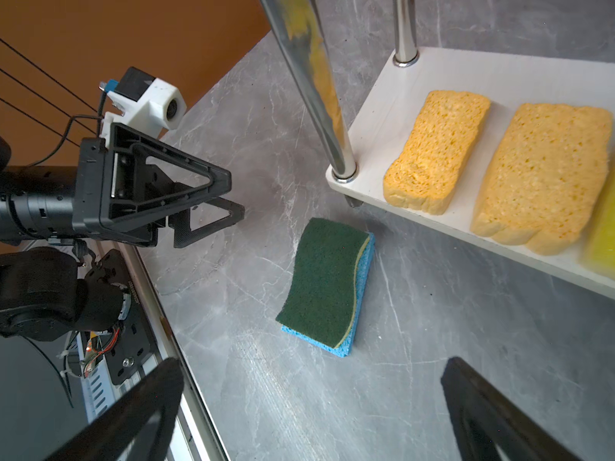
Question: How far laterally do the gripper fingers have to travel to be aligned with the blue sponge seen at (x=364, y=263)? Report lengths in centimetres. Answer in JSON. Use signs: + is left.
Answer: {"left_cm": -5.5}

Question: How far must I push the gripper forward so the fingertips line up with the blue sponge seen at (x=364, y=263)? Report lengths in centimetres. Answer in JSON.
Answer: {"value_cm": 16.8}

Question: Where along the depth axis is the green-topped sponge seen at (x=320, y=311), counting from the camera? Report lengths in centimetres. Answer in JSON.
Answer: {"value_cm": 24.8}

Question: How far left/right must the TCP travel to sit in line with the green-topped sponge seen at (x=320, y=311)? Report lengths in centimetres. Answer in JSON. Count left as positive.
Answer: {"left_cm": -0.7}

